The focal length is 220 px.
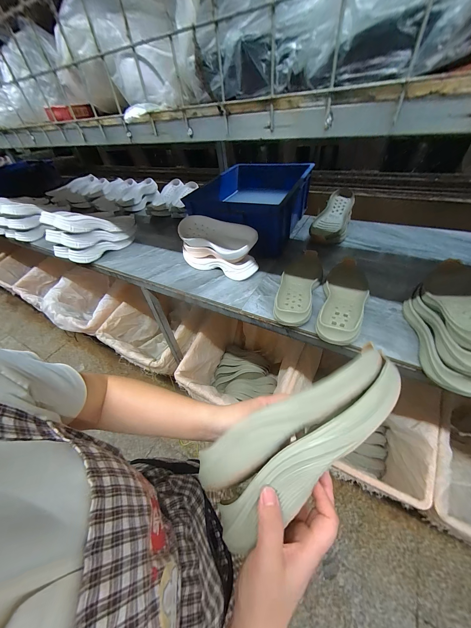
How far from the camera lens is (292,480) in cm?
22.1

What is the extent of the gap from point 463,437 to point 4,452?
145.3 cm

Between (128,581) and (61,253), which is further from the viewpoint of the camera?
(61,253)

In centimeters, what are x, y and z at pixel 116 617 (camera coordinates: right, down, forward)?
(-7.7, 19.6, 14.2)

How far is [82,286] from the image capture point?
1.606 metres

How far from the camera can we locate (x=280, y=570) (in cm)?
18.2

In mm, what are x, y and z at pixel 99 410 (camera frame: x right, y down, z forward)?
(-193, 136, 313)

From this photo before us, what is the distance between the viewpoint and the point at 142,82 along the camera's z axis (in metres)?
0.321

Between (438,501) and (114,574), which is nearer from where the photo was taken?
(114,574)

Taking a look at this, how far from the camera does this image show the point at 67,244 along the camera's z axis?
815 mm

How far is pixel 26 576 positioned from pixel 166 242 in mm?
1192

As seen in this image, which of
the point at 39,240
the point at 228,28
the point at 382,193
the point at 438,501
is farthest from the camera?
the point at 382,193

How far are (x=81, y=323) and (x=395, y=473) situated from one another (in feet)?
5.558

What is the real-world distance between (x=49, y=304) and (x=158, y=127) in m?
1.568

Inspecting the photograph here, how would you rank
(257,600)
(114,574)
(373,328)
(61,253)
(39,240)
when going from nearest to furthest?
(114,574), (257,600), (373,328), (61,253), (39,240)

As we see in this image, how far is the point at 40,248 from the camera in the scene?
105.5cm

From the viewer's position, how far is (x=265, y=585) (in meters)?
0.178

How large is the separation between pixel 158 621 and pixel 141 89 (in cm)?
60.5

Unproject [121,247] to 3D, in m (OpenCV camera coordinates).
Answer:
(-0.470, -0.276, 0.912)

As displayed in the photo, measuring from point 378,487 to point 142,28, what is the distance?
1.139 metres

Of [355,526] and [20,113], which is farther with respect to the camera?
[355,526]

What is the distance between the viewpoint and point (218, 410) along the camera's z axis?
12.64 inches

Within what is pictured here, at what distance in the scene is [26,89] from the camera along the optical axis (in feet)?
1.551
